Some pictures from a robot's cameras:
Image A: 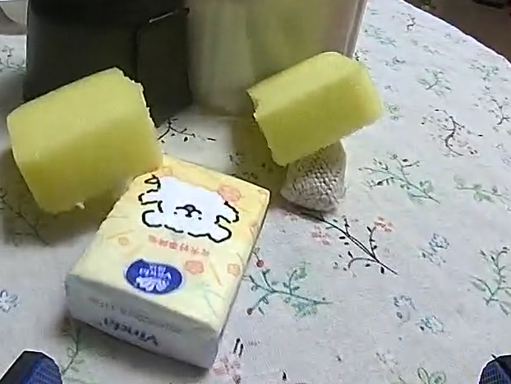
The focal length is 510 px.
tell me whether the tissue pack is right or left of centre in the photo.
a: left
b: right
a
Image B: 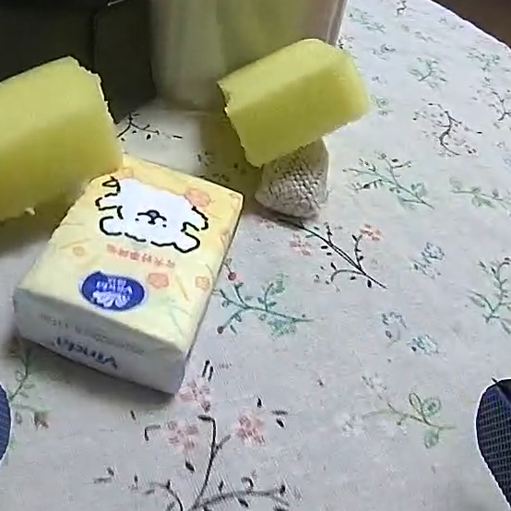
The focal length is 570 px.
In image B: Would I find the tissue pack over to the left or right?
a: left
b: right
a
